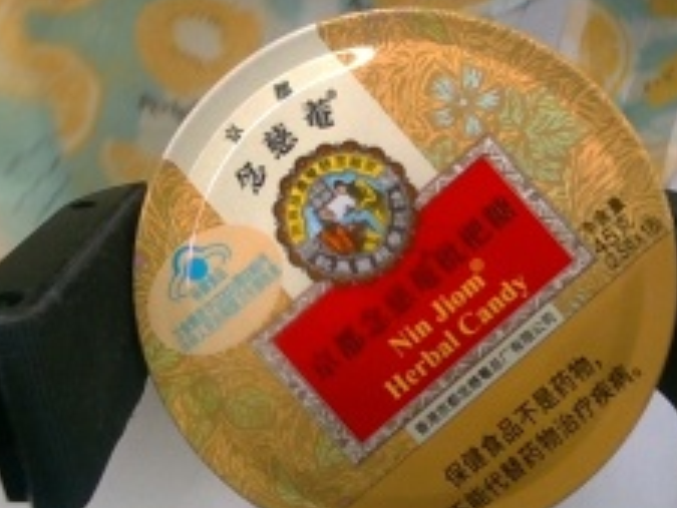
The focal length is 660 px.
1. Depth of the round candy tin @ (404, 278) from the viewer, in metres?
0.076 metres
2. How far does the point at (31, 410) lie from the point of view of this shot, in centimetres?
6.5 centimetres
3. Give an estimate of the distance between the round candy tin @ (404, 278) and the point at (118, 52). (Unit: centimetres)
19.7 centimetres
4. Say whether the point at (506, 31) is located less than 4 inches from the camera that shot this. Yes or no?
yes
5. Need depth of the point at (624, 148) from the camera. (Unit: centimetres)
7.5 centimetres
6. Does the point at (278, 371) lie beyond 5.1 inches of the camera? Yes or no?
no
